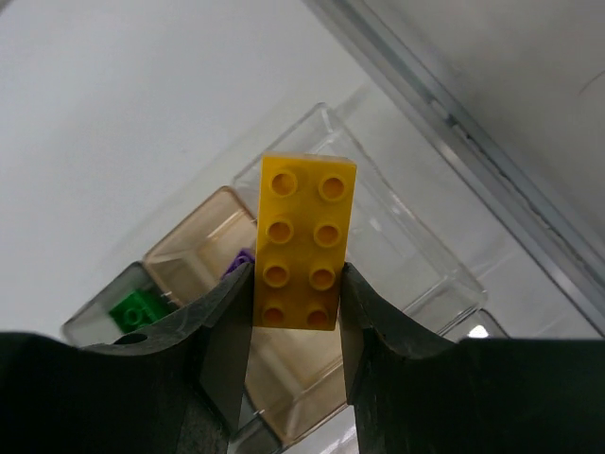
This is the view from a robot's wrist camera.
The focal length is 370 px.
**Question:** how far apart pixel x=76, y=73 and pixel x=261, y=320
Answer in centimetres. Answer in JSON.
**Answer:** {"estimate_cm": 31.4}

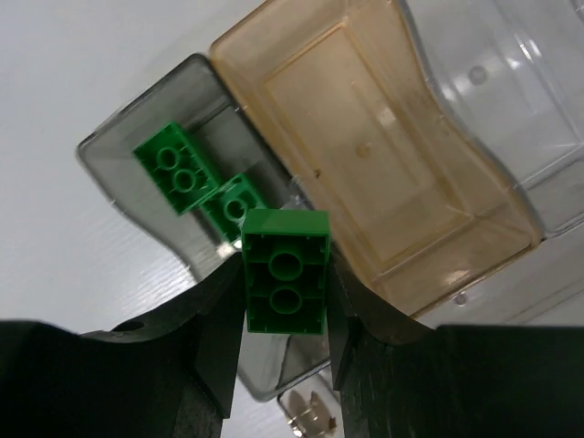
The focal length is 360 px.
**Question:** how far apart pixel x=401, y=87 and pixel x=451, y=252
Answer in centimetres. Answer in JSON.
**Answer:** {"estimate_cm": 10.4}

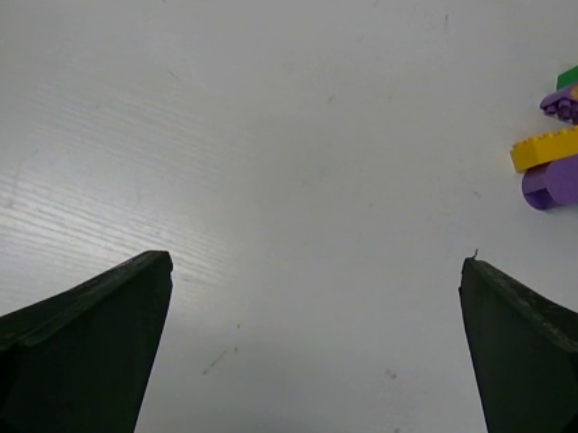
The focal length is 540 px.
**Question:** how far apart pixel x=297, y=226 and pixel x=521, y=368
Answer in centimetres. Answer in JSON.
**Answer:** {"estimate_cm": 29.5}

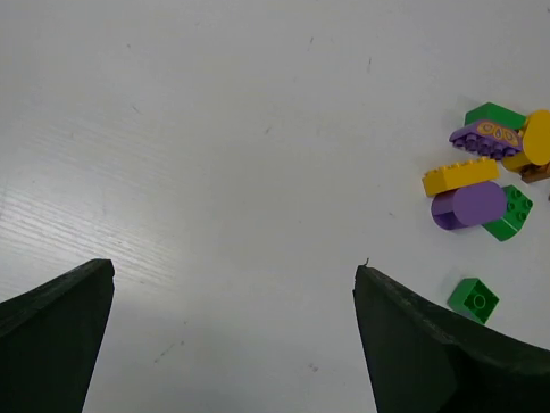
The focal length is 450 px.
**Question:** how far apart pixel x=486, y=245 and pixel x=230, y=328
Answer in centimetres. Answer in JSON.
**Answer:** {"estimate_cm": 27.6}

